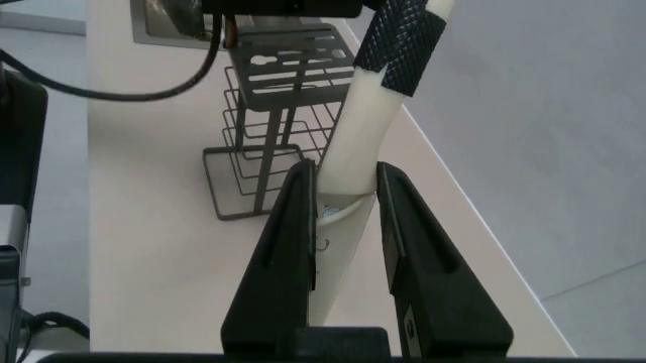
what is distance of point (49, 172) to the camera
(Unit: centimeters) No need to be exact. Maybe 127 cm.
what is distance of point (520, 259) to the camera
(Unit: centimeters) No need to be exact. Around 54 cm.
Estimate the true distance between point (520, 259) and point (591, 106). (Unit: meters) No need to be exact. Close to 0.25 m.
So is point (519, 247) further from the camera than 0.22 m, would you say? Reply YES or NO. YES.
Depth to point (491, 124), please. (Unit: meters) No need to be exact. It's 0.57 m away.
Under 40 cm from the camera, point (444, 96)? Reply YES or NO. NO.
